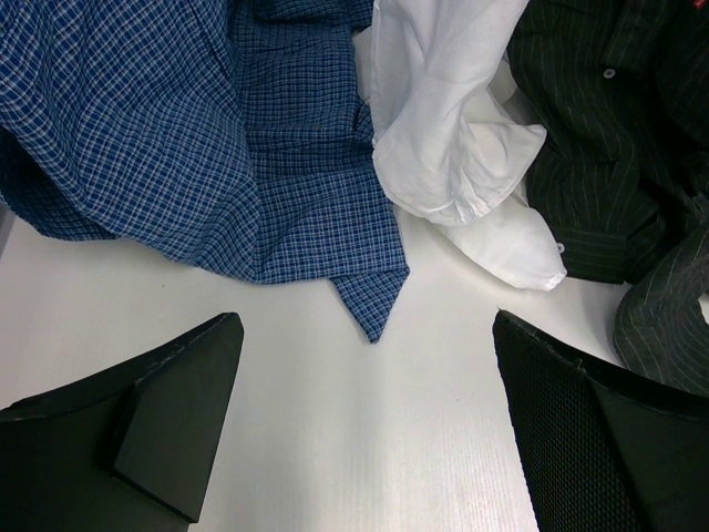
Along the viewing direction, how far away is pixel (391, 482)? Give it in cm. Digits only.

34.3

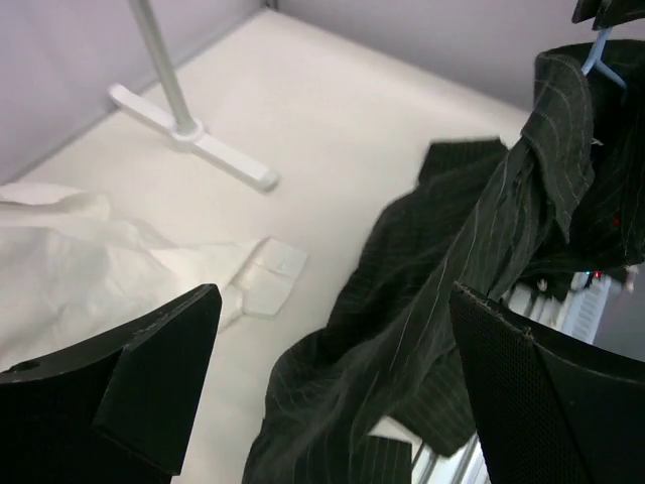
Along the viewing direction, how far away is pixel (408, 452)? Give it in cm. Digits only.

42.5

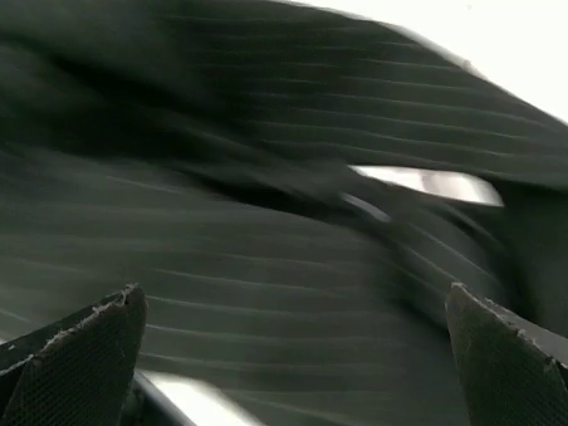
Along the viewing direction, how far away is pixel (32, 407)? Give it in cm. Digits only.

8.7

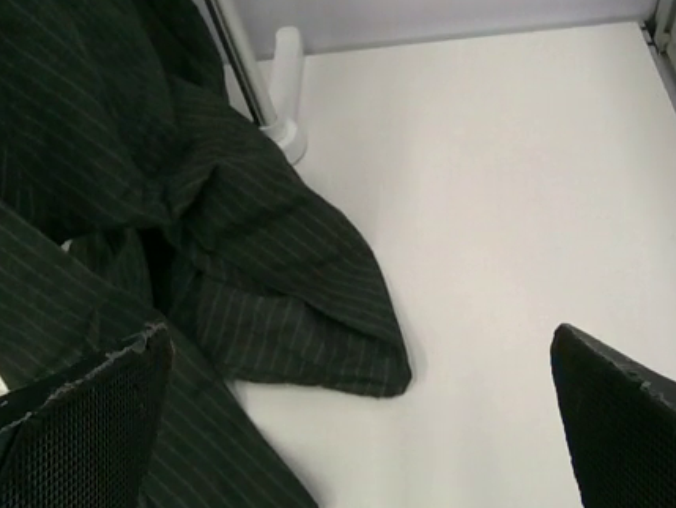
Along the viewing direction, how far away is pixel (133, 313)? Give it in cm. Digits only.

44.3

